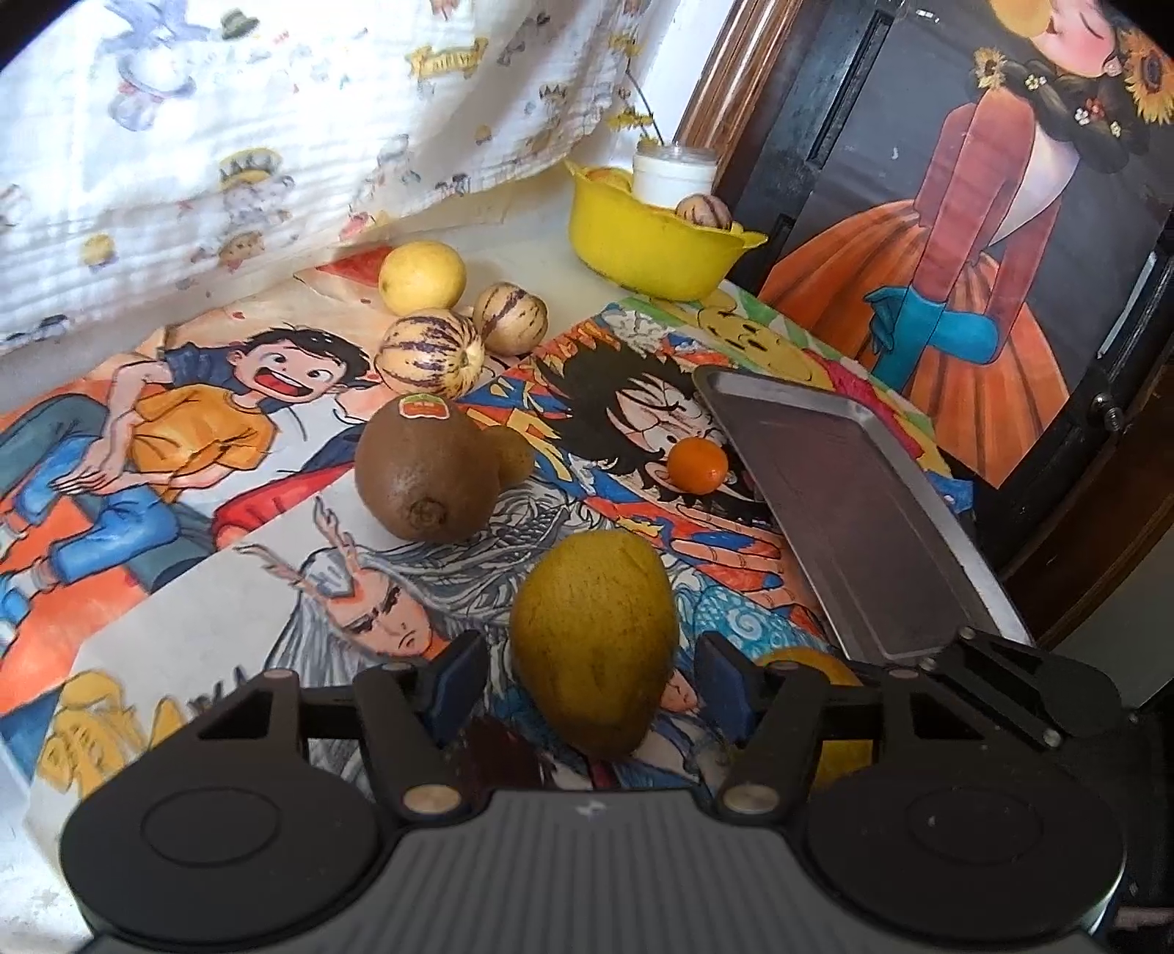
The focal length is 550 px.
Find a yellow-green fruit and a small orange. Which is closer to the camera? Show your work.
Yellow-green fruit: pixel (595, 646), depth ≈ 14.7 cm
Small orange: pixel (698, 465), depth ≈ 28.8 cm
Depths: 14.7 < 28.8
Answer: yellow-green fruit
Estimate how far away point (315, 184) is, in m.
0.22
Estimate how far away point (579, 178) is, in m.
0.46
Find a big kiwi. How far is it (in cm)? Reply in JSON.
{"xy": [423, 469], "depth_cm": 17.9}
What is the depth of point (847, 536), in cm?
32.5
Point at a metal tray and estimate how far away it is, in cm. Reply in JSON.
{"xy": [852, 513], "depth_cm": 34.7}
